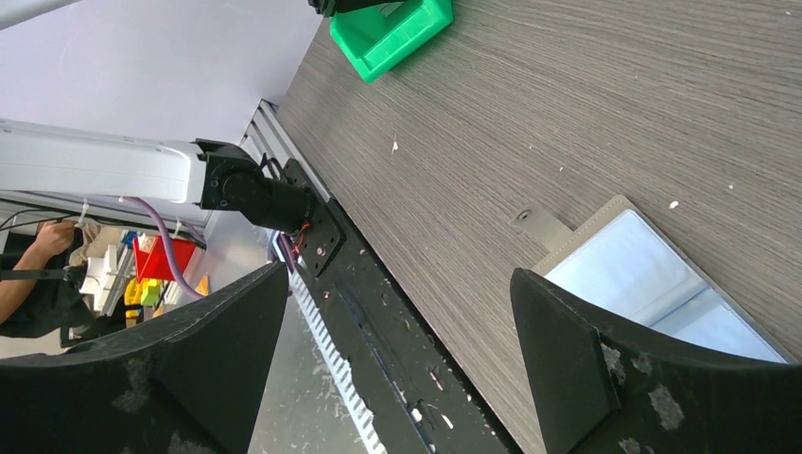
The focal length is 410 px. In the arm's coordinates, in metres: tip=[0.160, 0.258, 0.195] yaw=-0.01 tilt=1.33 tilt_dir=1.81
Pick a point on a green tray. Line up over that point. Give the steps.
Green tray: pixel (374, 47)
Going straight down, the gripper lands at: (590, 320)
Error right in the image ≈ -0.161 m
Error up in the image ≈ 0.296 m
Image right, in the arm's axes = (cos(yaw), sin(yaw)) = (cos(-0.01), sin(-0.01)) = (1.000, -0.010)
Image up, in the arm's axes = (-sin(yaw), cos(yaw)) = (0.010, 1.000)
Move = error right × image right + error up × image up = -0.161 × (1.000, -0.010) + 0.296 × (0.010, 1.000) = (-0.158, 0.298) m
New position = tip + move = (0.160, 0.258) + (-0.158, 0.298) = (0.002, 0.556) m
Length of the move = √((-0.158)² + 0.298²) = 0.337 m
Already lined up (within 0.02 m)? 0.337 ≥ 0.02, so no
